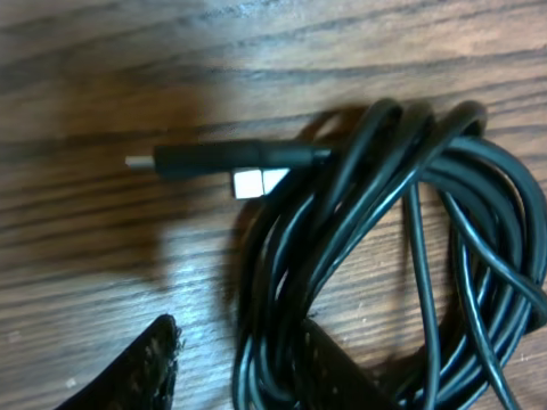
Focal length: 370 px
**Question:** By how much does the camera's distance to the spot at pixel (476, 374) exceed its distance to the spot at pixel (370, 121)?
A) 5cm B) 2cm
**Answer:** A) 5cm

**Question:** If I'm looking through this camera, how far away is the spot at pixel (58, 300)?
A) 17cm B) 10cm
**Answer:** B) 10cm

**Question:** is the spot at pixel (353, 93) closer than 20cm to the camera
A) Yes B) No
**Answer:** A) Yes

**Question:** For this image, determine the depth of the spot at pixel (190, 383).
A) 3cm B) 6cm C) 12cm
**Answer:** C) 12cm

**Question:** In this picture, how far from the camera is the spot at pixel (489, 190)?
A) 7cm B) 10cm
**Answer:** B) 10cm

